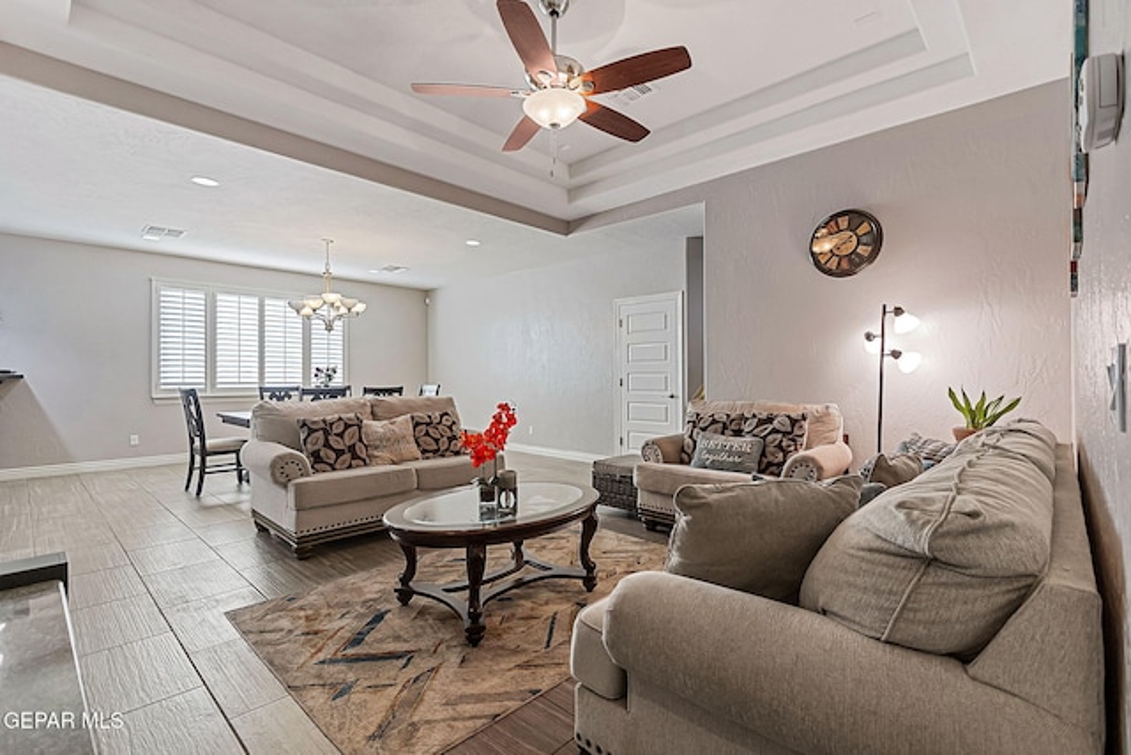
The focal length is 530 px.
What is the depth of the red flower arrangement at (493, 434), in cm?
265.0
